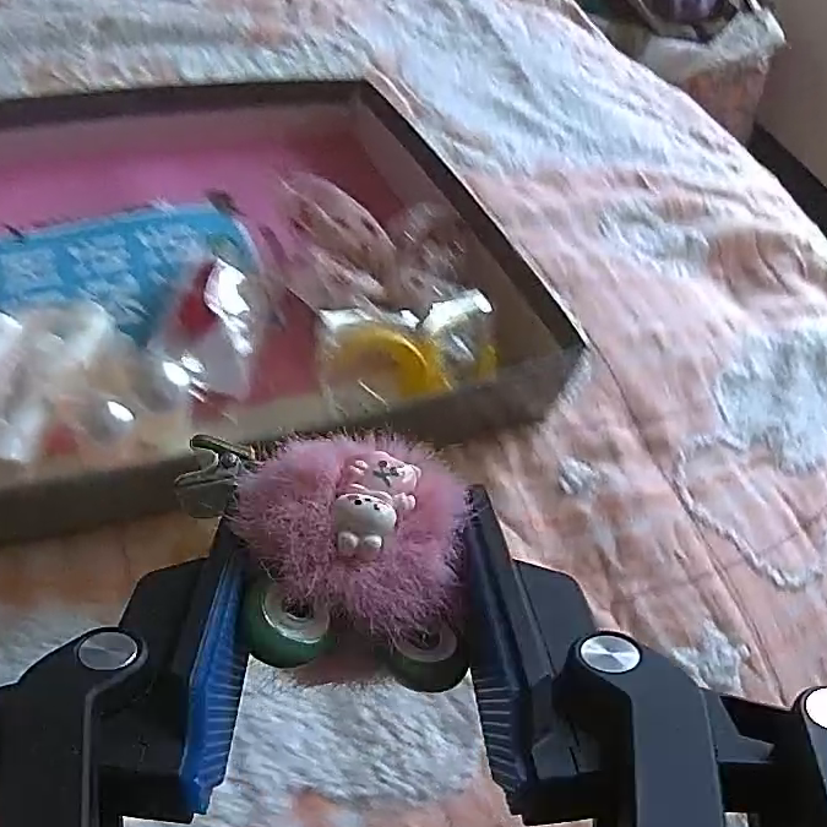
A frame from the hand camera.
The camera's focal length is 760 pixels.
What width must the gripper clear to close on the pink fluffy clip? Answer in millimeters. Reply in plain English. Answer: Best guess: 31 mm.
